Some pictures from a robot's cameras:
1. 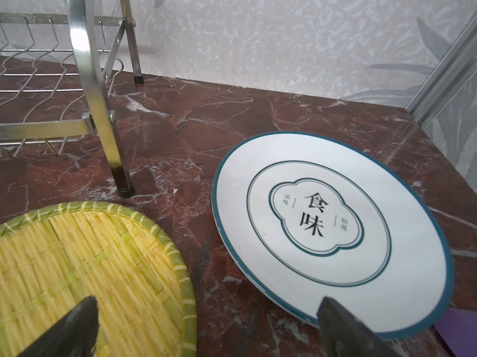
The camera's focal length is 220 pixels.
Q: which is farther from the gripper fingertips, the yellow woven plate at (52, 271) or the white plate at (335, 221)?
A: the white plate
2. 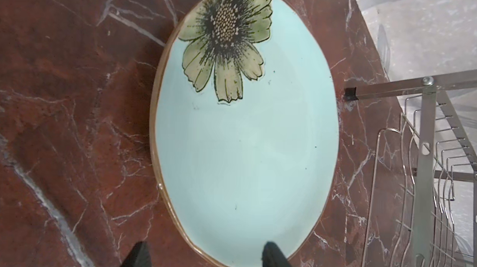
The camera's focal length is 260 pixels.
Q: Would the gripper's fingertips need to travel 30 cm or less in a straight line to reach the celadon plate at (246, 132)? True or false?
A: true
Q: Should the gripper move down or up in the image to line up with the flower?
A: up
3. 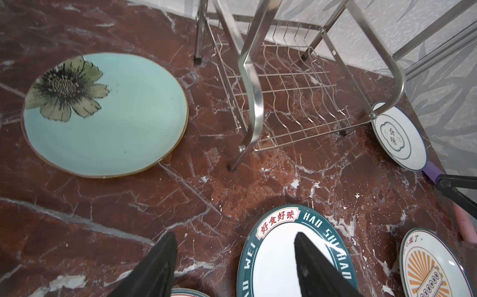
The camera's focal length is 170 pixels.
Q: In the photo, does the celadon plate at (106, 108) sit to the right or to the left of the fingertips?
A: left
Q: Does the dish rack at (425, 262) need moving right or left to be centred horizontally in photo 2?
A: left
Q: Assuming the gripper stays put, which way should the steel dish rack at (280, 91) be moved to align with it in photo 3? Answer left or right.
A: left
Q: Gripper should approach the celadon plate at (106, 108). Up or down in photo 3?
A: up
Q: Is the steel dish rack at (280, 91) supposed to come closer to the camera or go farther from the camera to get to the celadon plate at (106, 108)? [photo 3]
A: closer
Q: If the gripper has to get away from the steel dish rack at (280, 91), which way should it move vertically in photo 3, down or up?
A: down
